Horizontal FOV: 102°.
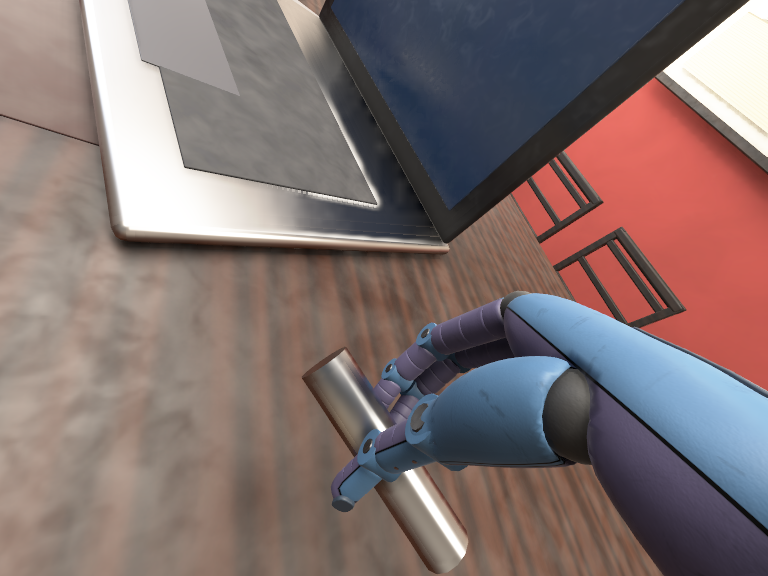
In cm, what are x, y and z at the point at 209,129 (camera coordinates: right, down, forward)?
(-19.9, -18.1, 35.3)

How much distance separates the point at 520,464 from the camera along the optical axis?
8.5 cm

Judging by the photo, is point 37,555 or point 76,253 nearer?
point 37,555

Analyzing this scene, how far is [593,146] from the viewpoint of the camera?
243.5 centimetres

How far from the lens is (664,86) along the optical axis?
2064mm

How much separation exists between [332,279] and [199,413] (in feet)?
0.664

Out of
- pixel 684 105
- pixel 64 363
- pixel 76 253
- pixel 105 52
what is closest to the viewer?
pixel 64 363

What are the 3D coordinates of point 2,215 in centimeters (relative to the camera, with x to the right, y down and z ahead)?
(-27.3, -5.2, 22.2)

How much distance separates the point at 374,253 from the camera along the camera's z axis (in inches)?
18.56

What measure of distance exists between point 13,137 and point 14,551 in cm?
29.5

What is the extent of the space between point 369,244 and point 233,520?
0.327 metres

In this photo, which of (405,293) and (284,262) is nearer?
(284,262)

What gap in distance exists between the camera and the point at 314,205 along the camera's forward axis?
0.404 meters

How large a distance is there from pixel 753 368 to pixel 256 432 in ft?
8.452

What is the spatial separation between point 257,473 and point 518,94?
571 mm

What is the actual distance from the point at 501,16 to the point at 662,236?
7.509 feet

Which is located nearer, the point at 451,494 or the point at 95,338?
the point at 95,338

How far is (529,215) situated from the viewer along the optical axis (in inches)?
108.76

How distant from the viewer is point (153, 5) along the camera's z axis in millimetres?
405

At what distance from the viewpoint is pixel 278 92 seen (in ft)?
1.595

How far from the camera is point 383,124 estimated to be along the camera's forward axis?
0.658 meters

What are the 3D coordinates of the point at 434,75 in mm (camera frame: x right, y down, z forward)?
(92, -386, 563)

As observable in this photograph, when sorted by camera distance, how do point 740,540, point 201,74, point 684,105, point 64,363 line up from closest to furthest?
point 740,540
point 64,363
point 201,74
point 684,105
